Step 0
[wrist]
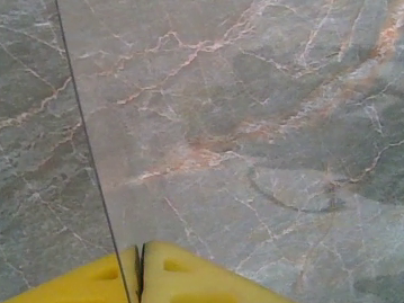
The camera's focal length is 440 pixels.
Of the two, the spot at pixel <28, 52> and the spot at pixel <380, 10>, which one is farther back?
the spot at pixel <380, 10>

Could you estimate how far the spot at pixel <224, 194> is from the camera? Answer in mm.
around 140 millimetres

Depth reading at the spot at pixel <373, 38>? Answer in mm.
around 145 millimetres

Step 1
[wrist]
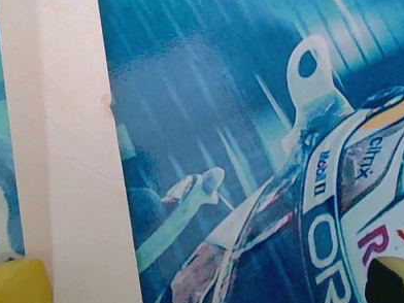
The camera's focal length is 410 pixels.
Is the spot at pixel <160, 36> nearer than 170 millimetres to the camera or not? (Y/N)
Y

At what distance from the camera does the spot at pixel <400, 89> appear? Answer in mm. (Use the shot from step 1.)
around 127 millimetres

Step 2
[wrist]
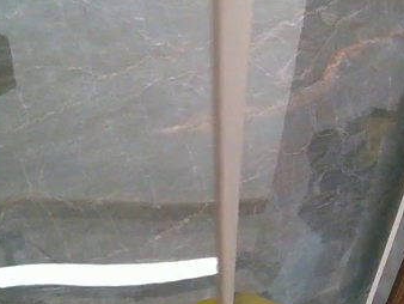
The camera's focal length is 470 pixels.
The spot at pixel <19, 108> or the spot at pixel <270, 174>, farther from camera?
the spot at pixel <270, 174>

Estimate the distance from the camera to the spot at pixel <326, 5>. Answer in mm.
around 227 millimetres

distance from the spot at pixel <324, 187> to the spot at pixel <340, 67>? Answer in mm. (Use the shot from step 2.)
around 70 millimetres

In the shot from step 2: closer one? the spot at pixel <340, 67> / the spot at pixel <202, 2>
the spot at pixel <202, 2>

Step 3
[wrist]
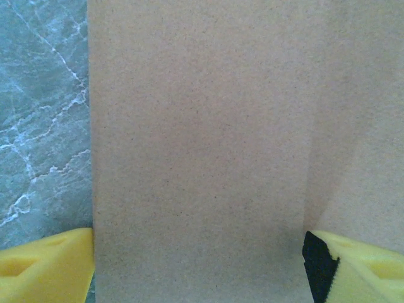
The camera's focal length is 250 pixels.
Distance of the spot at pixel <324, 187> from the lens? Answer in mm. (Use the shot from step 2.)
around 270 millimetres

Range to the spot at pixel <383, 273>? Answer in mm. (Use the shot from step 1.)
around 86 millimetres

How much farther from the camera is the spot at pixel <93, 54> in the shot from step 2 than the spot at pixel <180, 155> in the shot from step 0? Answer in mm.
53 millimetres

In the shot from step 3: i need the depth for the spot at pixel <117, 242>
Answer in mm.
around 95 millimetres

